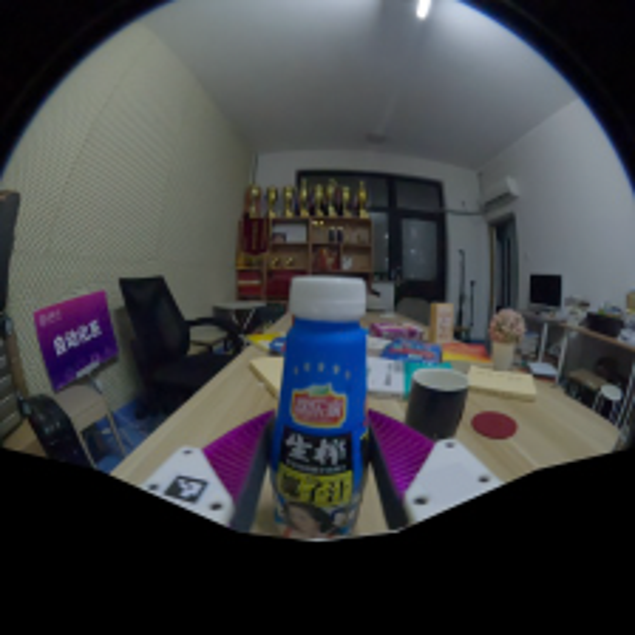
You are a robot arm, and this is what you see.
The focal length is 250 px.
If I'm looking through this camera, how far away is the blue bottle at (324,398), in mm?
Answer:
111
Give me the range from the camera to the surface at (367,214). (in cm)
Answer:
295.7
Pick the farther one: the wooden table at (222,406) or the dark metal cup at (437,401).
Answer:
wooden table
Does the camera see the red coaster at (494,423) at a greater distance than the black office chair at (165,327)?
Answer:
no
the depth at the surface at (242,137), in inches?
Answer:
95.2
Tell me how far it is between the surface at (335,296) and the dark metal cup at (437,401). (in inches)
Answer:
8.1
